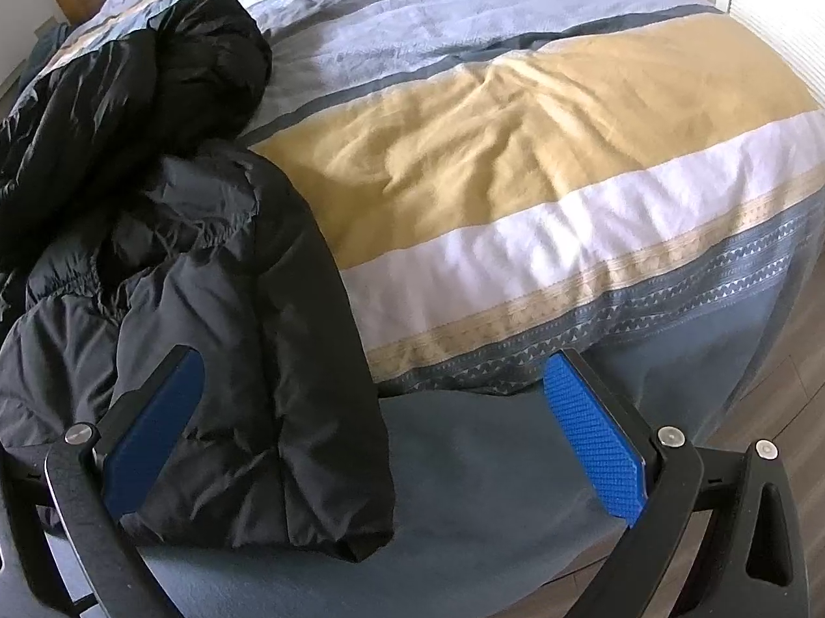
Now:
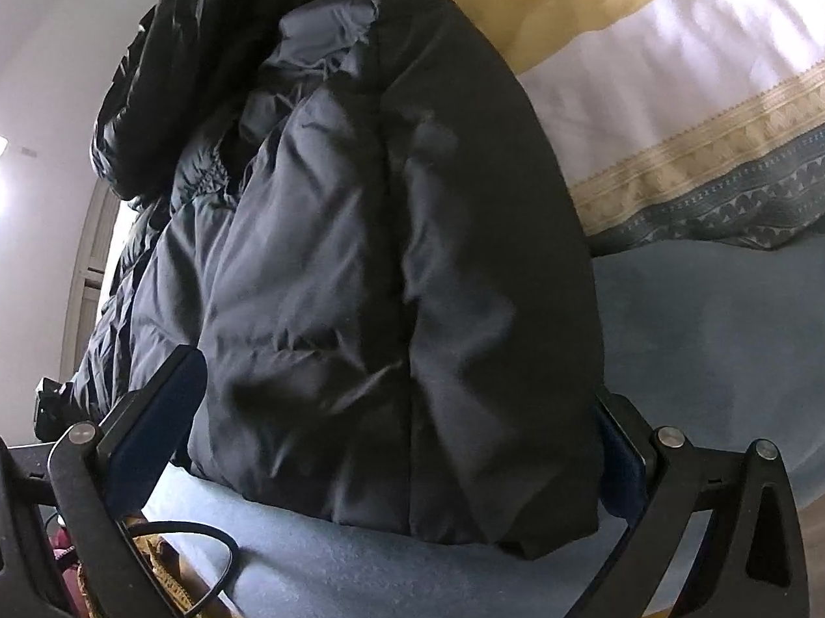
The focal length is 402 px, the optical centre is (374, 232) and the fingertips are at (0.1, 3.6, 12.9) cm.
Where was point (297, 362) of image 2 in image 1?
[205, 447]
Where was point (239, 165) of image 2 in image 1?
[110, 278]
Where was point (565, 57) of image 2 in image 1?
[377, 264]
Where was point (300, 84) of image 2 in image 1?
[176, 229]
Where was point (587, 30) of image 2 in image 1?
[396, 248]
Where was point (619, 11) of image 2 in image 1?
[422, 235]
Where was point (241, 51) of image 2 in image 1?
[125, 164]
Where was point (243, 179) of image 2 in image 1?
[116, 294]
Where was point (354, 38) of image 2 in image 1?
[235, 220]
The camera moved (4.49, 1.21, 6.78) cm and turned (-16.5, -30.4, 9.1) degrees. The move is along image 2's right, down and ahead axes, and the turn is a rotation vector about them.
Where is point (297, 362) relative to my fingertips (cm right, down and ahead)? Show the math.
Same point in image 1: (205, 447)
Lens distortion: too large to triangulate
Estimated depth ≈ 9.7 cm
Right of the camera ≈ -1.9 cm
Down from the camera ≈ 3.3 cm
Offset = (right, down, depth) - fingertips = (-1.9, 3.3, 9.7) - (0.1, 3.6, 12.9) = (-2.0, -0.3, -3.2) cm
Between the fingers? maybe
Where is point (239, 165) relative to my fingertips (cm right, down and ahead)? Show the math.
Same point in image 1: (110, 278)
Lens distortion: too large to triangulate
Estimated depth ≈ 23.2 cm
Right of the camera ≈ -8.2 cm
Down from the camera ≈ -4.1 cm
Offset = (right, down, depth) - fingertips = (-8.2, -4.1, 23.2) - (0.1, 3.6, 12.9) = (-8.3, -7.7, 10.3) cm
Between the fingers? no
